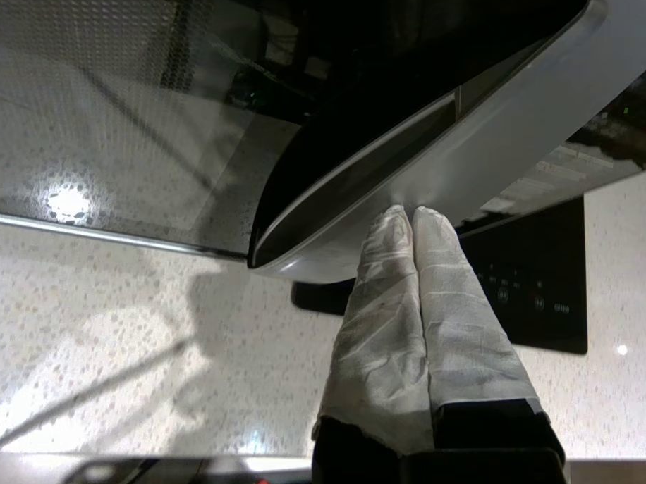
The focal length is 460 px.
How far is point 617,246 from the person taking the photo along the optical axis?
1.630 feet

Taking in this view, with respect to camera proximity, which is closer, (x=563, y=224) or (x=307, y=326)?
(x=307, y=326)

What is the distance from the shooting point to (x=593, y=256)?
0.48m

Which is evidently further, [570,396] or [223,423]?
[570,396]

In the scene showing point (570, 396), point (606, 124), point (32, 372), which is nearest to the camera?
point (606, 124)

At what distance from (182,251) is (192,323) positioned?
48 mm

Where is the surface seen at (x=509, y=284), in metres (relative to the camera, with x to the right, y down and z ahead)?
(0.170, 0.039, 0.405)

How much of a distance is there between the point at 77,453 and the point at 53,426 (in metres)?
0.02

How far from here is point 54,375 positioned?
26.9 centimetres

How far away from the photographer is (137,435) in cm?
27.7

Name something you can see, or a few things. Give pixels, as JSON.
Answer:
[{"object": "microwave", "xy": [407, 132]}]

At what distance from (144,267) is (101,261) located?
0.02m

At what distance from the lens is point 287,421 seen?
0.31 meters

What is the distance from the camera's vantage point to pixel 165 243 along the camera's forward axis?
1.011ft

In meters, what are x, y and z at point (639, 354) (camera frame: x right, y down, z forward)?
(0.349, 0.124, 0.471)

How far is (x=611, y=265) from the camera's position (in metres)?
0.48

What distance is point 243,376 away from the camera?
30.7 centimetres

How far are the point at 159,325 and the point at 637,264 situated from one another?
20.32 inches
